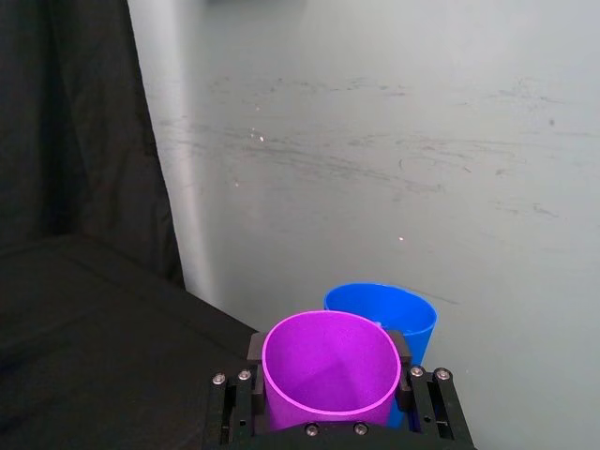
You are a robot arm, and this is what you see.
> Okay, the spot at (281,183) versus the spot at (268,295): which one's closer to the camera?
The spot at (281,183) is in front.
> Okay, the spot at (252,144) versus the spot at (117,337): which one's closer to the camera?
The spot at (117,337) is in front.
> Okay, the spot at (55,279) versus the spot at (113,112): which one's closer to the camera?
The spot at (55,279) is in front.
